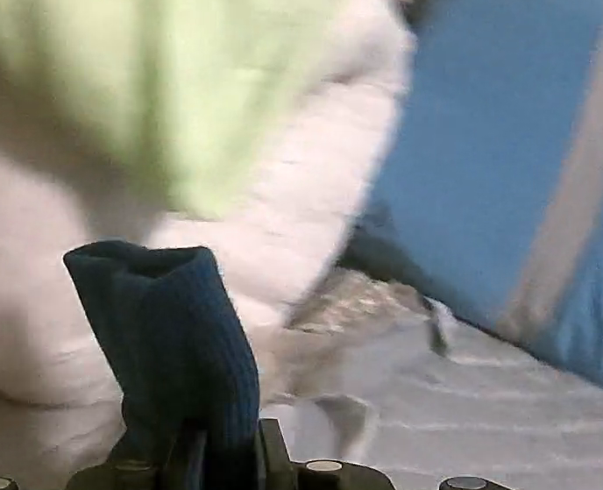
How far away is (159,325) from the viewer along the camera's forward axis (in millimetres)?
120

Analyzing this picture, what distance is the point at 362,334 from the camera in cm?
46.4

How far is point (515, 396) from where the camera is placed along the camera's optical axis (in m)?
0.501

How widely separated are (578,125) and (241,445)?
0.479 m

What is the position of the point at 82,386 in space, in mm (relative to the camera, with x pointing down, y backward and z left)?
(74, -325, 115)

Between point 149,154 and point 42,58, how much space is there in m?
0.052

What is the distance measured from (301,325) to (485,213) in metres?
0.184

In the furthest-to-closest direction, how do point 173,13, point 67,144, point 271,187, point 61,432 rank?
point 271,187 > point 61,432 > point 67,144 > point 173,13

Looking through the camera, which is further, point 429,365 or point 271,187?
point 429,365

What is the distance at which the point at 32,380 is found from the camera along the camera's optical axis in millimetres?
308

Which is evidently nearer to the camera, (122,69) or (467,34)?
(122,69)

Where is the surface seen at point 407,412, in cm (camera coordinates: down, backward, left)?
(11.5, -44.2, -7.5)

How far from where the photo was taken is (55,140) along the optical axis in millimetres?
272

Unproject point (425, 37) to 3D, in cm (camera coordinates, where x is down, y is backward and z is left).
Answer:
(-18.7, -56.2, -11.4)

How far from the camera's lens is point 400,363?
475 millimetres

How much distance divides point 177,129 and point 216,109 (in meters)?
0.023

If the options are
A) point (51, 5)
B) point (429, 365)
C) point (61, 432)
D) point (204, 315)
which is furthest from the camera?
point (429, 365)

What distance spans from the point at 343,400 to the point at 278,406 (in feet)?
0.164

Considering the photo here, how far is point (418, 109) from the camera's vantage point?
543mm

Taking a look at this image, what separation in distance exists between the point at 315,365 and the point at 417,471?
9.4 cm

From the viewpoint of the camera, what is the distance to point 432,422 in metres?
0.438

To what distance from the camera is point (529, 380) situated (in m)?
0.525

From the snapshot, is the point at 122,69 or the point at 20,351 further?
the point at 20,351
